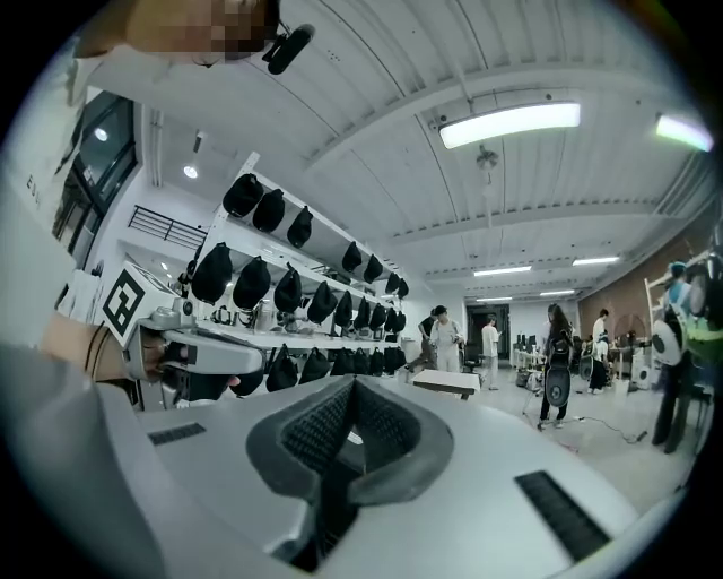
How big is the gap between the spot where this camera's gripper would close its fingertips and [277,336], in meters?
0.883

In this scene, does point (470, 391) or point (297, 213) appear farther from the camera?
point (470, 391)

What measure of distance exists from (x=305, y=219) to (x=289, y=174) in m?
1.509

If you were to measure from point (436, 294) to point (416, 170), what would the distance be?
3897 millimetres

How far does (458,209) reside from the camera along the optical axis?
2153 mm

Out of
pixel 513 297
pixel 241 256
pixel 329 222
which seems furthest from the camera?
pixel 513 297

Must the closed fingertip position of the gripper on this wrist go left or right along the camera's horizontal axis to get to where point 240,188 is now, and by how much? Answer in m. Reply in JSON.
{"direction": "left", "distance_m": 0.567}

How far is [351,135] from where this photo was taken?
119.1 cm

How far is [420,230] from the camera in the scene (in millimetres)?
2768

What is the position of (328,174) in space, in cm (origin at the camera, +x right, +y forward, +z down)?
(-38.8, 186.0, -144.2)

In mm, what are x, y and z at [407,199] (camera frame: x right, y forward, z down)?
(663, 2154, -1266)

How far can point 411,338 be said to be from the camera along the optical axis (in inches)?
197.23

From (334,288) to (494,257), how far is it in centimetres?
377.6

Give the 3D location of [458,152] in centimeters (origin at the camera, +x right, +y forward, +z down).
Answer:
(101.9, 132.5, -143.4)

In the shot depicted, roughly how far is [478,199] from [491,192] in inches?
20.22

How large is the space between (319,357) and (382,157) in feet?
6.627

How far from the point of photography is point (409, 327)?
199.82 inches

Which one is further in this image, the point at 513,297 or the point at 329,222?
the point at 513,297

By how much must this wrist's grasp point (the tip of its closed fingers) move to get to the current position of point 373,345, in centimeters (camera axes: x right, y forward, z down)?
(13.5, 141.9, 45.1)

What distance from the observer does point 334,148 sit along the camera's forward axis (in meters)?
1.319

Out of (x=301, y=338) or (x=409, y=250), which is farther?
(x=409, y=250)

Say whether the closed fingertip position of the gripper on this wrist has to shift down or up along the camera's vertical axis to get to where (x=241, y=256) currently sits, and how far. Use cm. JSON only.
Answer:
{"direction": "up", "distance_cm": 22.7}

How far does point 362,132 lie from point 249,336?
171.5 centimetres

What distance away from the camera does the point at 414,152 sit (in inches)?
57.10

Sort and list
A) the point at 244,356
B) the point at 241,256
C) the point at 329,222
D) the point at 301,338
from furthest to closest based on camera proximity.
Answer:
the point at 329,222
the point at 301,338
the point at 241,256
the point at 244,356

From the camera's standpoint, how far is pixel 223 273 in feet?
1.857

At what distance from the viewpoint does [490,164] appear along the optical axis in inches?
39.92
